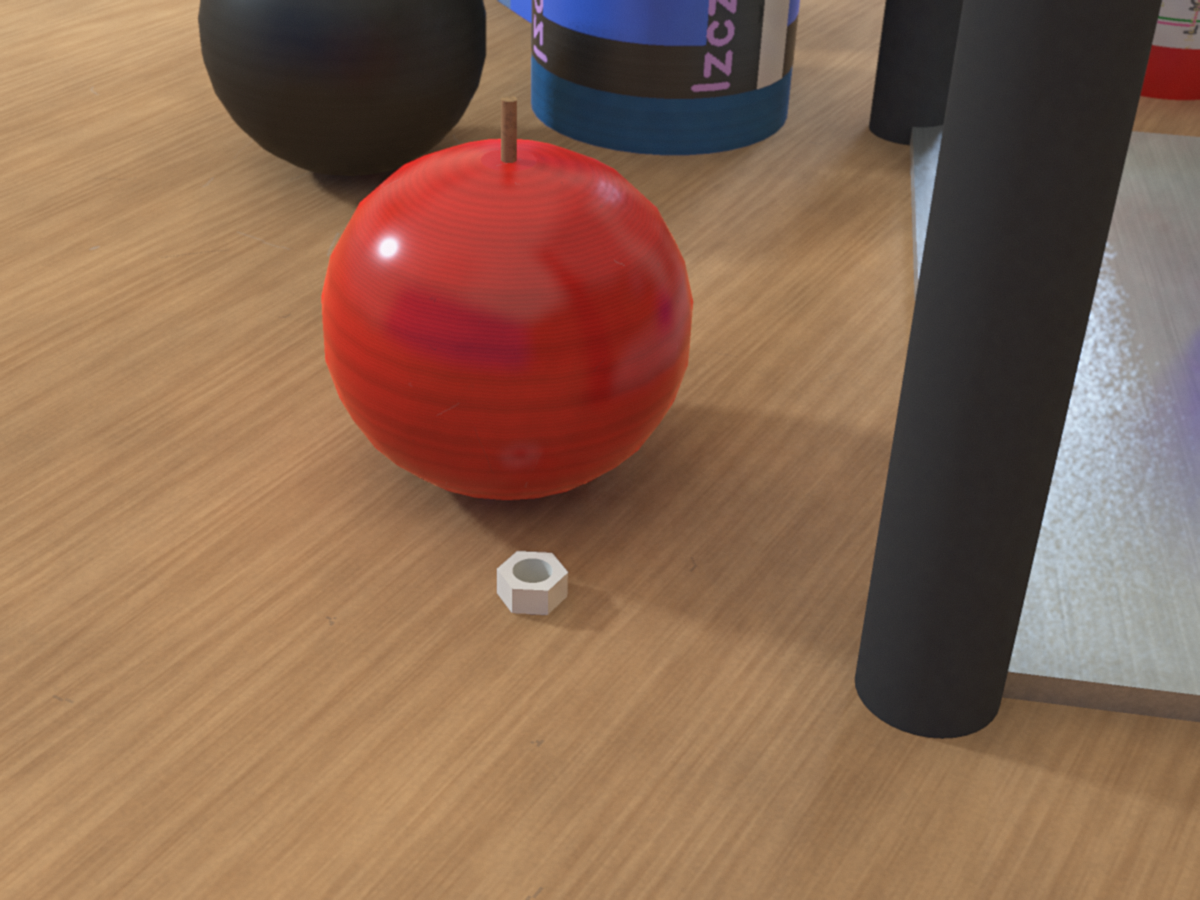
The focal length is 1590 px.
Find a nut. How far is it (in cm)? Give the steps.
Position in the image: (532, 583)
Edges: (497, 581), (567, 584)
Apparent size = √((567 − 497)² + (584 − 581)²) = 70 px
Physical size ≈ 1.1 cm
Distance = focal length × physical size ÷ apparent size = 1590 × 1.1 ÷ 70 = 25.0 cm
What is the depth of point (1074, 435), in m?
0.288
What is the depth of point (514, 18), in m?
0.489
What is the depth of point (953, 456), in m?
0.203
